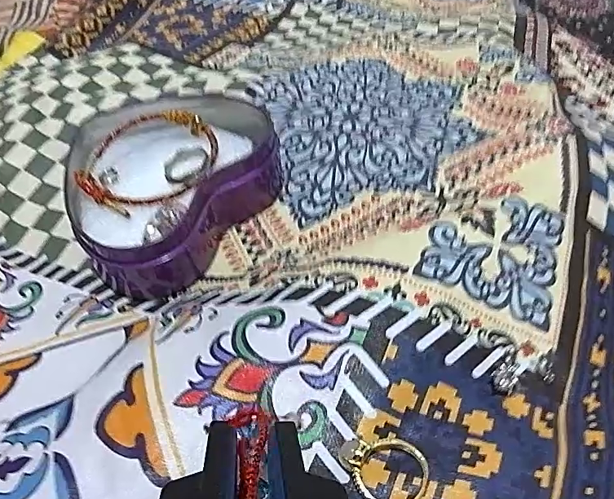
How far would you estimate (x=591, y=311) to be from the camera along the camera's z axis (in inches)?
6.32

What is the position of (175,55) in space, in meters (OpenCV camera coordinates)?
(-0.092, -0.146, 0.345)

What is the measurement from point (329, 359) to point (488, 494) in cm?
6.0

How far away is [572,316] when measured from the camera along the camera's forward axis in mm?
158

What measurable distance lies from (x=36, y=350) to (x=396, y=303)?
0.141 metres

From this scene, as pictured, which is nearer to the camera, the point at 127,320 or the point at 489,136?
the point at 127,320

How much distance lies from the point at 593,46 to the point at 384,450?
0.498m

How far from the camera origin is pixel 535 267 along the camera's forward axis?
16.5 centimetres

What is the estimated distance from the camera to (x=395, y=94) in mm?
265

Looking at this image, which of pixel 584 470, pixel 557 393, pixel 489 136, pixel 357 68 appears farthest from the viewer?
pixel 357 68

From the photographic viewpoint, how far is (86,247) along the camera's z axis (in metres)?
0.191

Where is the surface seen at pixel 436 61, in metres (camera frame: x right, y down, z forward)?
(0.084, -0.120, 0.298)

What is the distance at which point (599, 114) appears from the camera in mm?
285

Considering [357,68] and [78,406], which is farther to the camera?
[357,68]

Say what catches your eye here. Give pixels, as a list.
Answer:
- red thread bracelet (251, 478)

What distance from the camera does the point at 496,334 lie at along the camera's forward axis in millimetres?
153

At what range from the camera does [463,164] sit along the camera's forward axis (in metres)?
0.211

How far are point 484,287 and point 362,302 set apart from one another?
0.044 m
